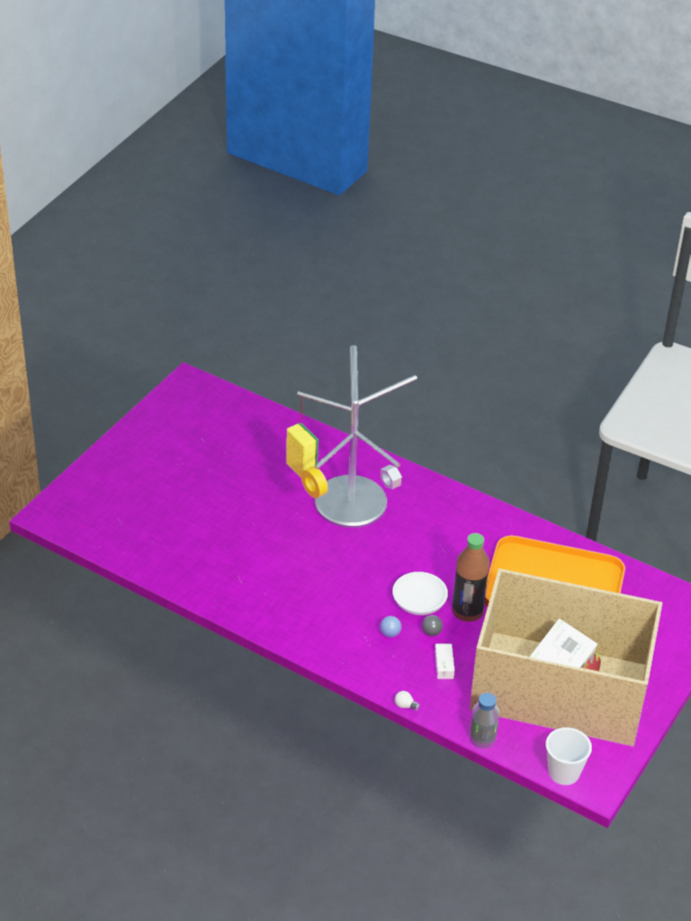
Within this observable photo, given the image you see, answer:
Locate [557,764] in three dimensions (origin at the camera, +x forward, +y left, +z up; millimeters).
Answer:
(3143, -366, -525)

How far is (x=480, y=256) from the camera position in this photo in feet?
18.457

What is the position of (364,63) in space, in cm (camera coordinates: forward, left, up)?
(562.9, -6.0, 122.7)

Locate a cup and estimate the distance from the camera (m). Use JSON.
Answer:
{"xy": [567, 755], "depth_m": 3.213}

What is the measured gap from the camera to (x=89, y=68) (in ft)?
18.692

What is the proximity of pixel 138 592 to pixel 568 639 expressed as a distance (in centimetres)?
83.8

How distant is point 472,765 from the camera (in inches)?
164.84

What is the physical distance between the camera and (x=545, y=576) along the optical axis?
139.77 inches

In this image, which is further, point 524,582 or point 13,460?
point 13,460

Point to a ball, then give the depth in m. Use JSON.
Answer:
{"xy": [432, 625], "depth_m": 3.403}

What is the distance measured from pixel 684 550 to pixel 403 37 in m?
2.652

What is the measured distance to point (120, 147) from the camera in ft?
19.702

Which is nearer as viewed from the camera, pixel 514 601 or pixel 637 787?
pixel 514 601

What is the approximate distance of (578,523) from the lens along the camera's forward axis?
4.778m

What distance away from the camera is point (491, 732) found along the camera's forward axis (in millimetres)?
3212

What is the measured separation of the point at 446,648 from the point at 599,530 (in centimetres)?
147.4

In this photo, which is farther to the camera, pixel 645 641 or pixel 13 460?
pixel 13 460

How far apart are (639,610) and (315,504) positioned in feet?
2.367

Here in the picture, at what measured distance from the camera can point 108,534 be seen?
360.0cm
